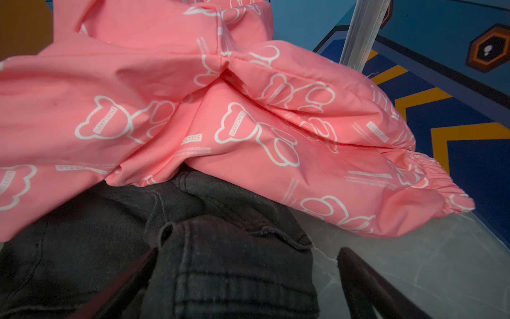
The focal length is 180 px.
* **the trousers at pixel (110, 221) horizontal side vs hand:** Left.
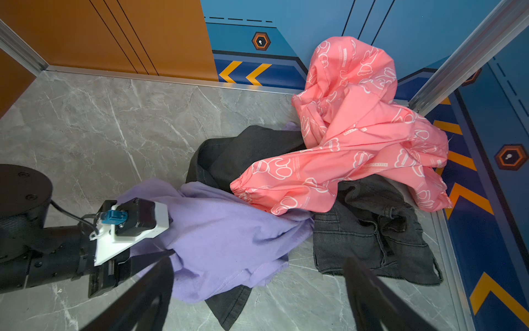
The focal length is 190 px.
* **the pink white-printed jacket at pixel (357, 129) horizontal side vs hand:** Right.
